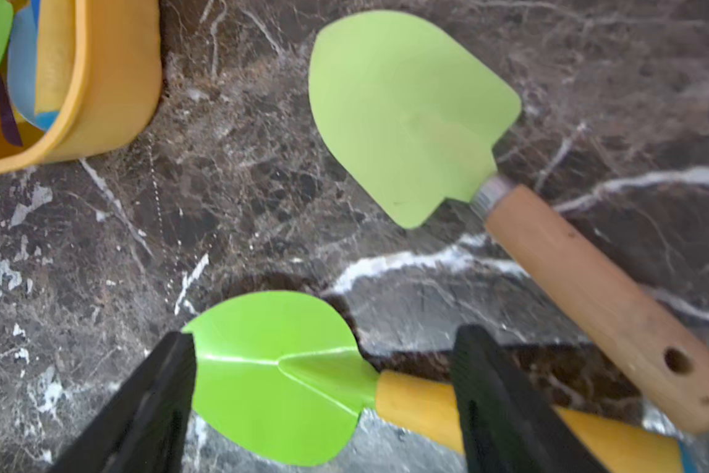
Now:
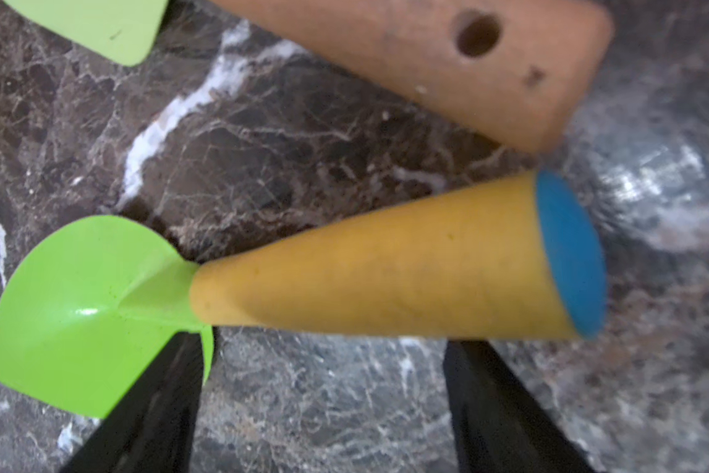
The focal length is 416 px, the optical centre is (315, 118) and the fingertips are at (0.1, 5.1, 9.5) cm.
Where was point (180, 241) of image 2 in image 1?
[361, 341]
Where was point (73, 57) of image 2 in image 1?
[341, 186]
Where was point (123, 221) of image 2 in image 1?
[331, 310]
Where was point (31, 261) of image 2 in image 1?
[242, 301]
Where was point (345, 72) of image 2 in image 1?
[558, 313]
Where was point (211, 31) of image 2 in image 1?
[454, 228]
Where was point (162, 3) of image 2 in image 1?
[437, 202]
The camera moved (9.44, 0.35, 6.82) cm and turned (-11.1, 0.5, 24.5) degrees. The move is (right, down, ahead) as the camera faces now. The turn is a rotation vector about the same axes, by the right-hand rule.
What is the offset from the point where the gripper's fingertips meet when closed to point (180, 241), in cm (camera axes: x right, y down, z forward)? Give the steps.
Same point in image 1: (361, 341)
Lens distortion: small
With the camera's turn undone = (361, 341) rotated by (11.1, -0.5, -24.5) degrees = (420, 213)
Disparity in x = 420 - 180 = 240 px
Pixels from centre = 420 - 315 = 105 px
Depth = (focal length * move right - pixels from centre * move ahead) / disparity = (416 * 9.44 - 105 * 6.82) / 240 = (3927.04 - 716.1) / 240 = 3210.94 / 240 = 13.4 cm
Right of the camera ~ -4.4 cm
Down from the camera ~ 3.7 cm
Offset = (right, down, depth) - fingertips = (-4.4, 3.7, 13.4) - (0.1, 5.1, 9.5) = (-4.5, -1.4, 3.9) cm
Would the fingertips close on that exact spot? no
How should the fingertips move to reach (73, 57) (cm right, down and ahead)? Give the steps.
Same point in image 1: (341, 186)
Lens distortion: small
With the camera's turn undone = (341, 186) rotated by (11.1, -0.5, -24.5) degrees = (346, 91)
Disparity in x = 346 - 73 = 273 px
Pixels from centre = 346 - 315 = 31 px
Depth = (focal length * move right - pixels from centre * move ahead) / disparity = (416 * 9.44 - 31 * 6.82) / 273 = (3927.04 - 211.42) / 273 = 3715.62 / 273 = 13.6 cm
Right of the camera = (x - centre x) * depth / focal length = (73 - 315) * 13.6 / 416 = -7.9 cm
Down from the camera = (y - centre y) * depth / focal length = (57 - 118) * 13.6 / 416 = -2.0 cm
Offset = (right, down, depth) - fingertips = (-7.9, -2.0, 13.6) - (0.1, 5.1, 9.5) = (-8.0, -7.1, 4.1) cm
Would the fingertips close on that exact spot? no
